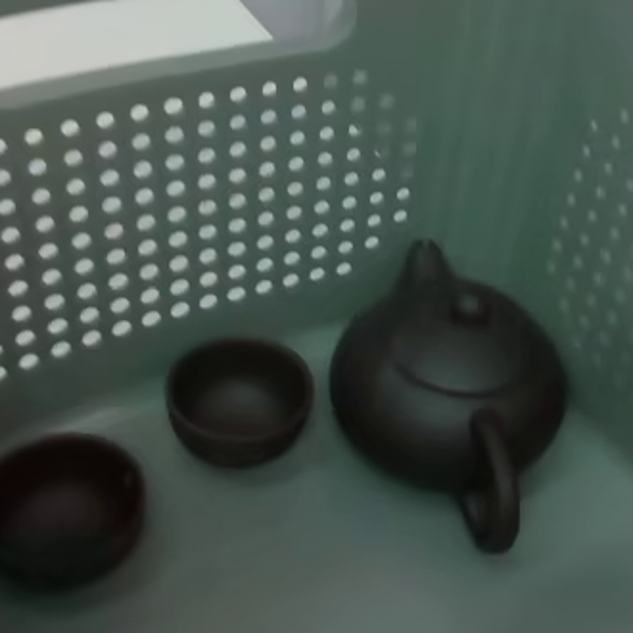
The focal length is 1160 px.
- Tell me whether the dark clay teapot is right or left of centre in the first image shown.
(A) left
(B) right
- B
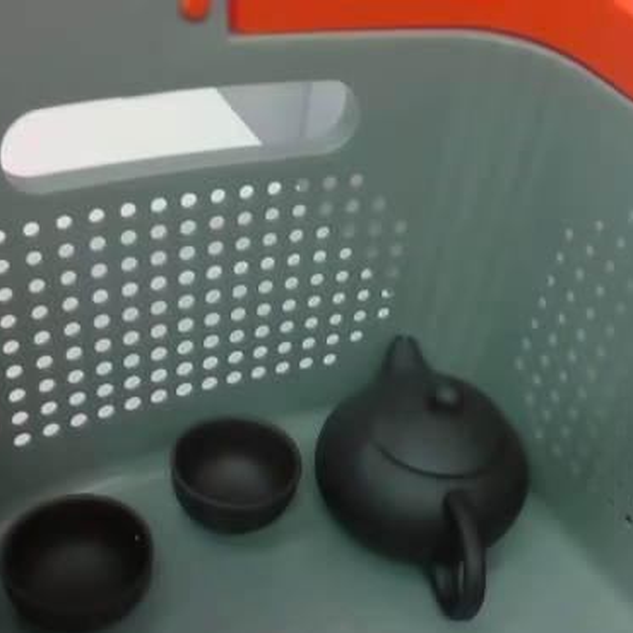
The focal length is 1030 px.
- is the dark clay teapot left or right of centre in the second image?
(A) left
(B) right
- B
